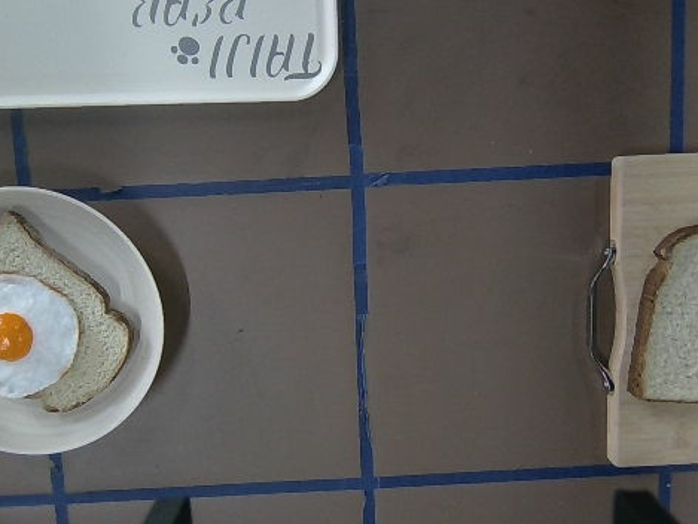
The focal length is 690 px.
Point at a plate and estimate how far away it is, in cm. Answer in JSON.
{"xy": [8, 425], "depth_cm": 51.8}
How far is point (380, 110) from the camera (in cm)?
50.2
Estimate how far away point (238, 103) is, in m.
0.50
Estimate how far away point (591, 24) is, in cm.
49.5
